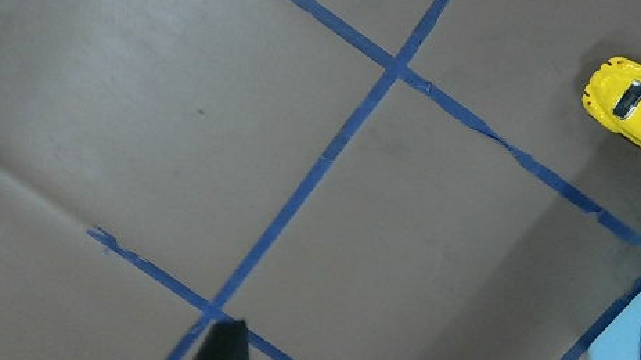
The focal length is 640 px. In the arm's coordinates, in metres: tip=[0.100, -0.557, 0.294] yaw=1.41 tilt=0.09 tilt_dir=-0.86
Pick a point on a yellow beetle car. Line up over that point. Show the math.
Yellow beetle car: pixel (626, 97)
Going straight down, the gripper lands at: (437, 115)
Gap right in the image ≈ 0.121 m
Gap up in the image ≈ 0.018 m
Image right, in the arm's axes = (cos(yaw), sin(yaw)) = (cos(1.41), sin(1.41)) = (0.160, 0.987)
Image up, in the arm's axes = (-sin(yaw), cos(yaw)) = (-0.987, 0.160)
Move = gap right × image right + gap up × image up = 0.121 × (0.160, 0.987) + 0.018 × (-0.987, 0.160) = (0.002, 0.122) m
Goal = tip + move = (0.100, -0.557) + (0.002, 0.122) = (0.102, -0.435) m
Distance to move = √(0.002² + 0.122²) = 0.122 m
Lined up already (within 0.02 m)? 0.122 ≥ 0.02, so no
